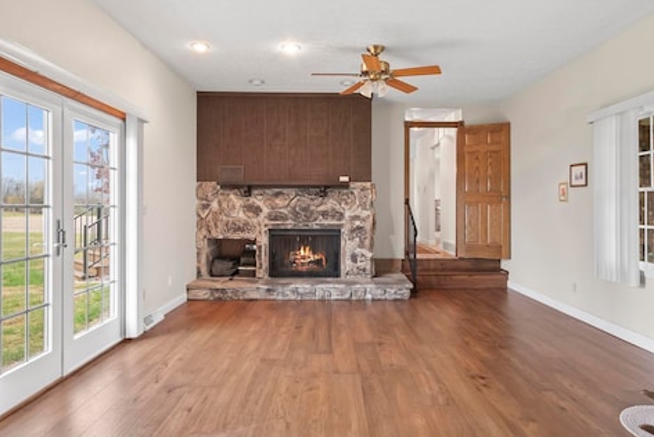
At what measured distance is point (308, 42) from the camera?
4.29 m

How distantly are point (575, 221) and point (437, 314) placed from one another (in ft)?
6.34

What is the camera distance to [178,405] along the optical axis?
281cm

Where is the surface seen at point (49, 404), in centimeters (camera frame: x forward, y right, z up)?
(287, -175, -117)

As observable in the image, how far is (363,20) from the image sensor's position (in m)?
3.75

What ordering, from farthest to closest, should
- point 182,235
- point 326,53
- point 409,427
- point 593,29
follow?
1. point 182,235
2. point 326,53
3. point 593,29
4. point 409,427

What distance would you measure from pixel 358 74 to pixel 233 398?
153 inches

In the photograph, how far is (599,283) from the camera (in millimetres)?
4438

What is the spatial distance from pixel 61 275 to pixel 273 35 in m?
2.72

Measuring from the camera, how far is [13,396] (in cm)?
278

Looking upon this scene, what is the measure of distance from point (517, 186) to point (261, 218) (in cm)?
386

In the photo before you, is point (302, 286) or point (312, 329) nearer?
point (312, 329)

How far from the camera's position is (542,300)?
564 cm

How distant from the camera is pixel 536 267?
5.83m

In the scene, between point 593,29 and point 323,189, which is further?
point 323,189

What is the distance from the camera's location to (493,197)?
6635 millimetres

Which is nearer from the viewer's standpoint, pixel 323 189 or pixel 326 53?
pixel 326 53

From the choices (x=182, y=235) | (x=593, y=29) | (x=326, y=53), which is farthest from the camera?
(x=182, y=235)

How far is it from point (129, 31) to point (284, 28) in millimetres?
1457

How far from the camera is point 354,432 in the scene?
2438 millimetres

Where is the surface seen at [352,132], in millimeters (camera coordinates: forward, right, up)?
(6331, 388, 1272)

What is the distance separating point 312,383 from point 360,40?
3.16 metres

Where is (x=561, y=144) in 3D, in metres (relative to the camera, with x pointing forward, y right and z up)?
(5.15, 2.88, 0.90)
